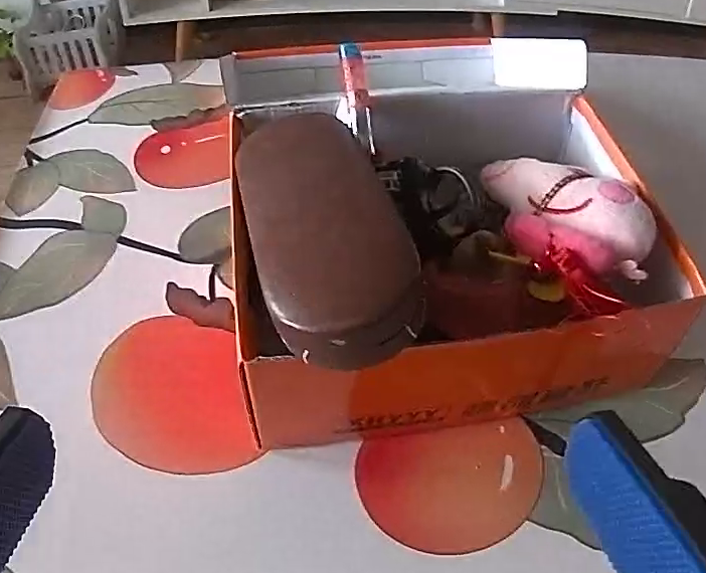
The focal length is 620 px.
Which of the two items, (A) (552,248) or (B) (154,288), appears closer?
(A) (552,248)

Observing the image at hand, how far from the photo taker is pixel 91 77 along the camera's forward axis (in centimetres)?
52.6

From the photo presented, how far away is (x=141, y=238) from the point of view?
0.402 m

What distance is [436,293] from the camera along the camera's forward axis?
0.292 m

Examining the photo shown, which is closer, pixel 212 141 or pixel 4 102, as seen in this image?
pixel 212 141

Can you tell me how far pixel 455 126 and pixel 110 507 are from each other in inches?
11.68

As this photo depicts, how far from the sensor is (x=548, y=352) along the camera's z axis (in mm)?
269

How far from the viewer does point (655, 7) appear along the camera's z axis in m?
1.248

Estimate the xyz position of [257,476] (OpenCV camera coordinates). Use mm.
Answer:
(-47, 99, 306)

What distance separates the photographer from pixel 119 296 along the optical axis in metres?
0.372

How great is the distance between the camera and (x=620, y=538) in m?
0.092

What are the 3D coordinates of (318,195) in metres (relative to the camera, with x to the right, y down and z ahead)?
(-0.015, -0.039, 0.262)

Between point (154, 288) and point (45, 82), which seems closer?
point (154, 288)

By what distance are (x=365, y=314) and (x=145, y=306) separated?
20.0cm

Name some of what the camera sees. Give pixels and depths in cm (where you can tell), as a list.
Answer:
- brown glasses case [321,254]
- pink plush pig [577,214]: 29.0 cm
- pen [353,93]: 33.5 cm
- orange cardboard box [472,385]: 28.2 cm

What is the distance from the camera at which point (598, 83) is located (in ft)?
1.744

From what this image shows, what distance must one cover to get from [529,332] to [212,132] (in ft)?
1.054

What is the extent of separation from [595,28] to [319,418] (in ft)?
5.064
